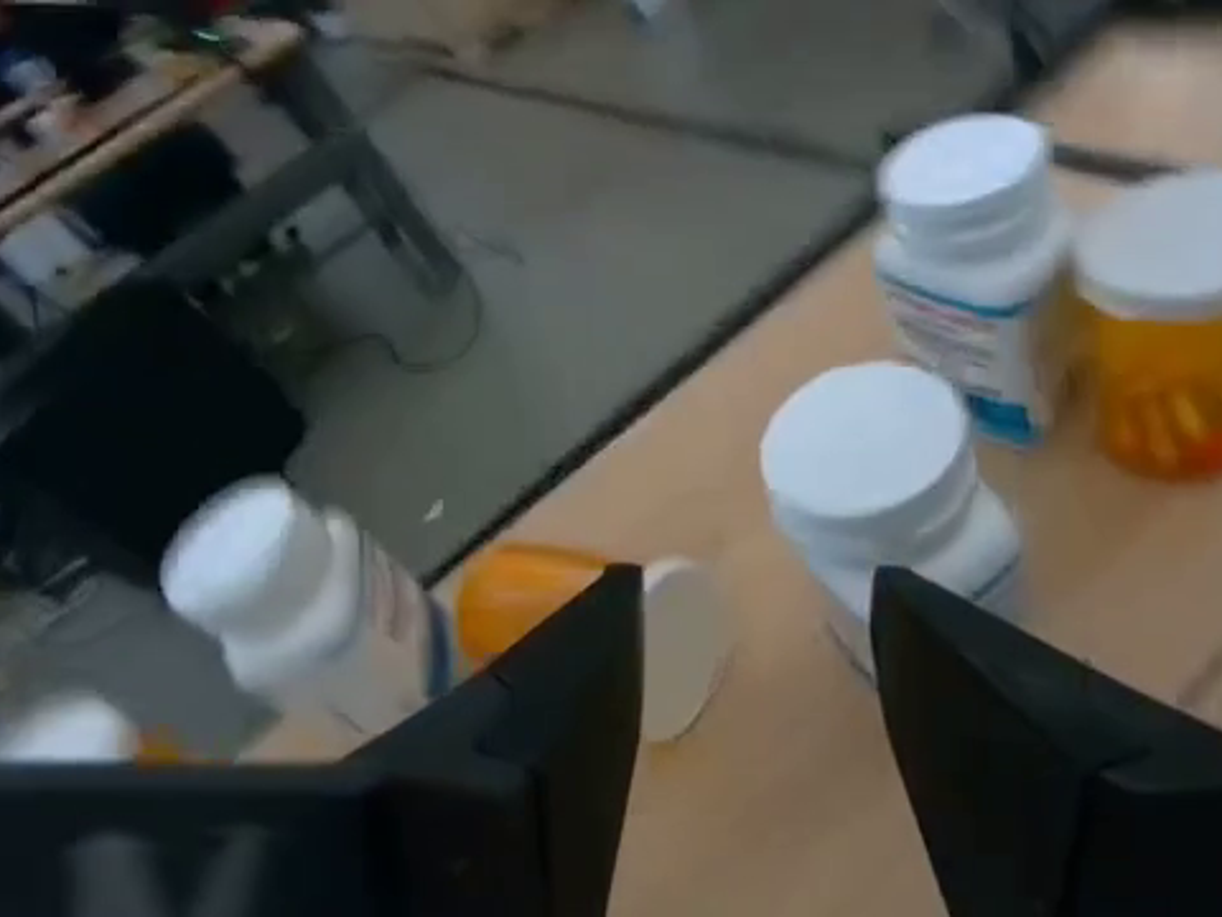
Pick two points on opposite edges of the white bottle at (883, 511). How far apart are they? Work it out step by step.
Real span ≈ 3.5 cm
Edges: (798, 549), (975, 470)
Apparent span = sqrt((975 - 798)^2 + (549 - 470)^2) = 194 px
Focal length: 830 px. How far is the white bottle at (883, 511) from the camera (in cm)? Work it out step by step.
Depth = focal length * real span / apparent span = 830 * 3.5 / 194 = 15.0 cm
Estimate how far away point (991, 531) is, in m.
0.153
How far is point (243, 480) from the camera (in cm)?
220.2
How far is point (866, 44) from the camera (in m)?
2.681
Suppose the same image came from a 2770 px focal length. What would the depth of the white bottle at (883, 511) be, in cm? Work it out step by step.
Depth = focal length * real span / apparent span = 2770 * 3.5 / 194 = 50.0 cm
